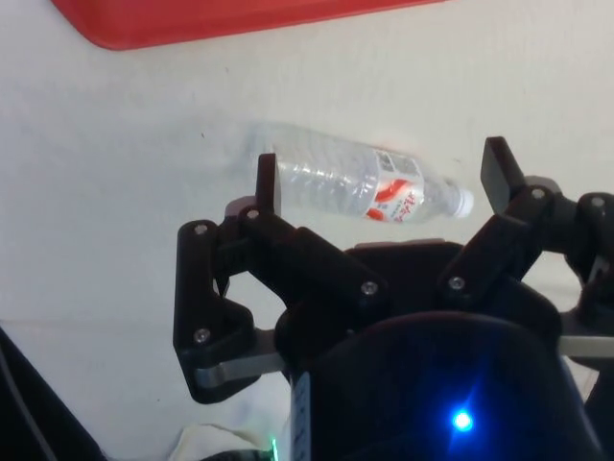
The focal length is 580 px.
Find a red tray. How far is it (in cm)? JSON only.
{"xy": [118, 24], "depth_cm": 44.7}
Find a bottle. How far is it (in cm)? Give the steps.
Location: (331, 175)
Endpoints: (351, 215), (369, 146)
Size in pixels = sqrt((369 - 351)^2 + (215 - 146)^2) = 71 px
Actual size ≈ 6.7 cm
Depth = focal length * actual size / size in pixels = 580 * 6.7 / 71 = 54.7 cm
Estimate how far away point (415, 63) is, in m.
0.514
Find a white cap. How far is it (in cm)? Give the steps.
Location: (465, 197)
Endpoints: (461, 217), (467, 190)
Size in pixels = sqrt((467 - 461)^2 + (217 - 190)^2) = 28 px
Actual size ≈ 2.8 cm
Depth = focal length * actual size / size in pixels = 580 * 2.8 / 28 = 58.0 cm
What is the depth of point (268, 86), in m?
0.508
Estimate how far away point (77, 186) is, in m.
0.553
